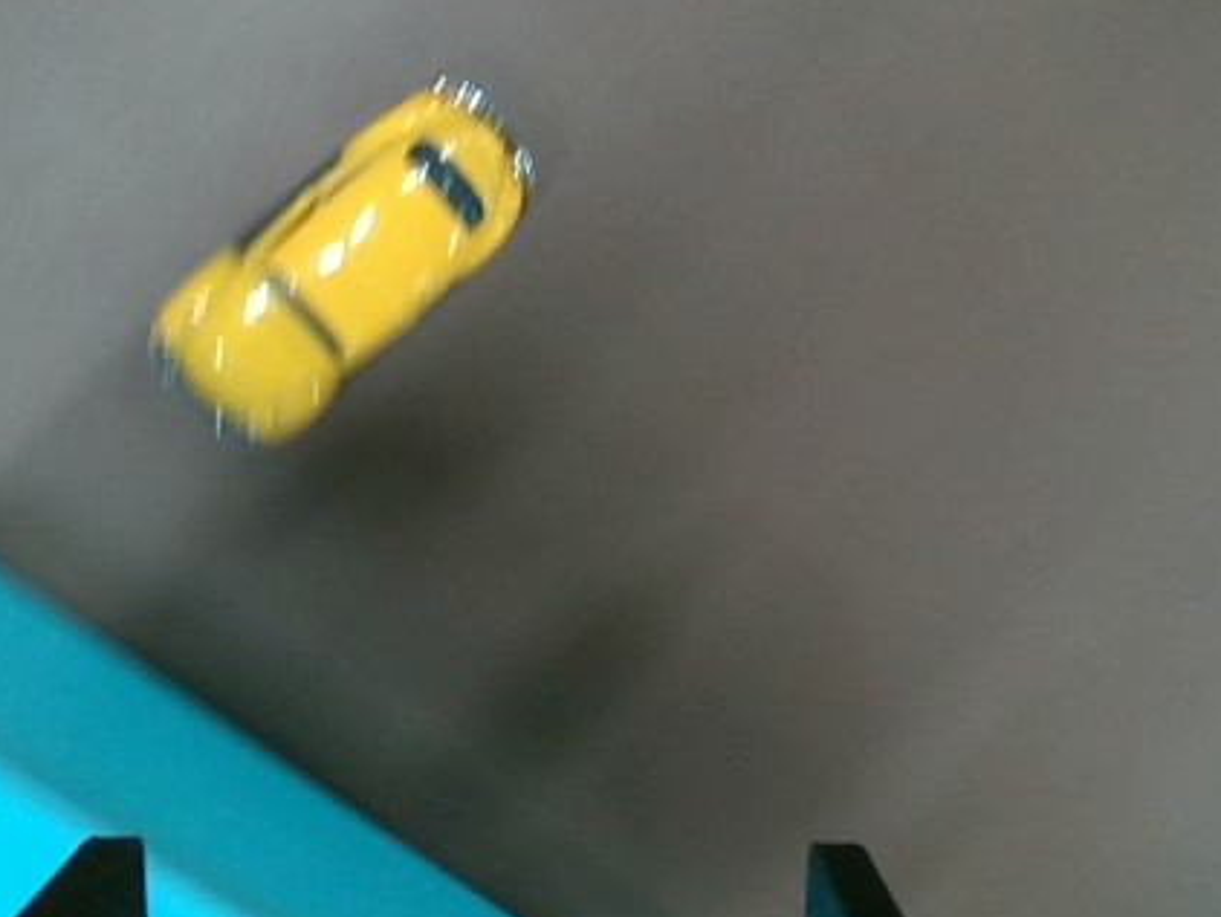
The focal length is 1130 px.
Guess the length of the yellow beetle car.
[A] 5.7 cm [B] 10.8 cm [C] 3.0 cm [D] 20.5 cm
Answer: [B]
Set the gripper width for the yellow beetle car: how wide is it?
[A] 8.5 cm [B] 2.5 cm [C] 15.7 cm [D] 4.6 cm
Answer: [D]
